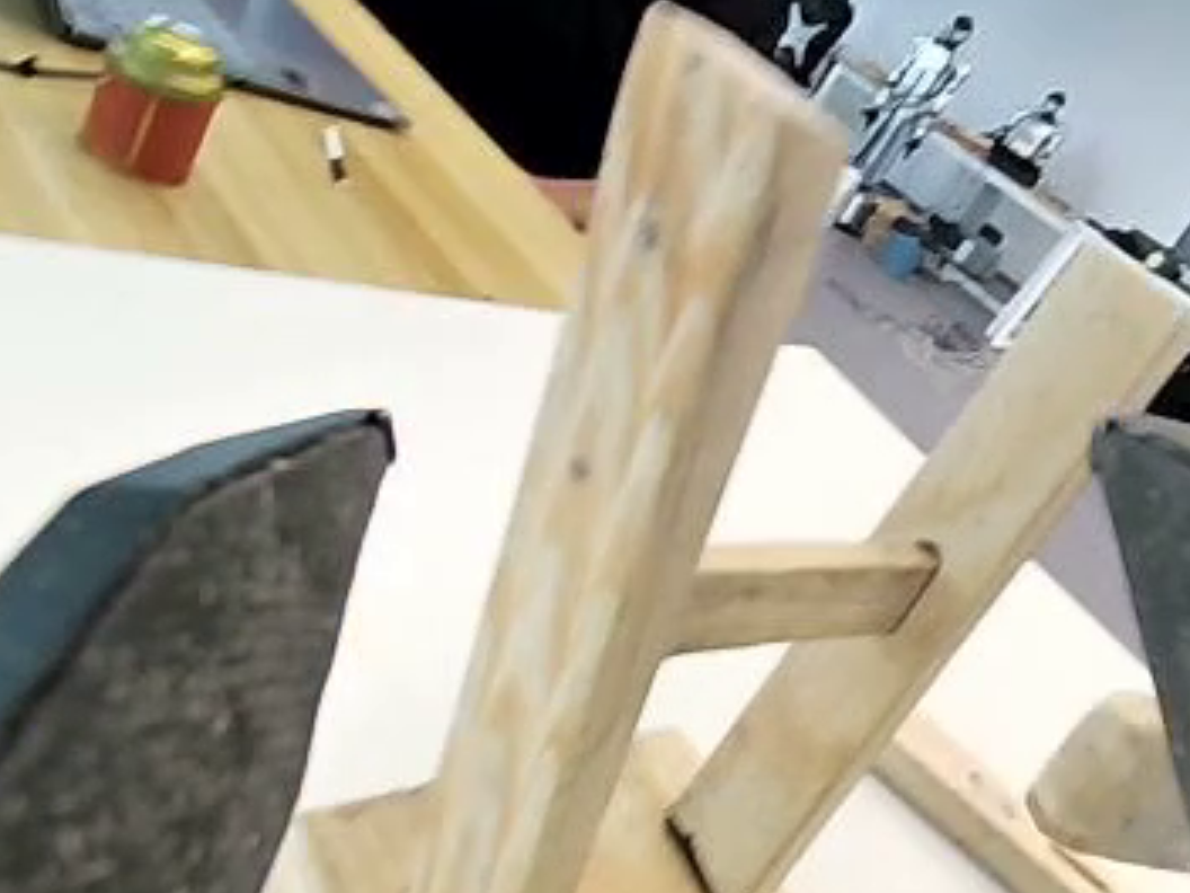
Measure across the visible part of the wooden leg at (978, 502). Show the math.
True size ≈ 21.1 cm
Edge pixels: (700, 864), (1151, 277)
Size in the image = √((1151 - 700)² + (864 - 277)²) = 740 px
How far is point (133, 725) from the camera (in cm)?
6.0
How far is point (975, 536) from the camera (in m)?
0.265
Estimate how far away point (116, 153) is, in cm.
51.7
